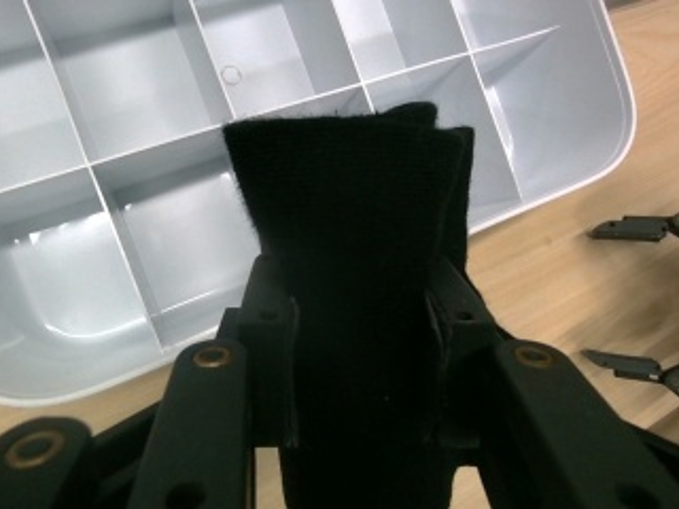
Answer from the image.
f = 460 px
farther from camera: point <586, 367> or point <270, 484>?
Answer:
point <586, 367>
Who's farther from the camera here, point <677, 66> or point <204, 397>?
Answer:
point <677, 66>
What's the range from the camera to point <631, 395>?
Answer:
~0.337 metres
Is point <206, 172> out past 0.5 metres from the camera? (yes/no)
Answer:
no
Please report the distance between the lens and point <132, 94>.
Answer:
~0.226 metres
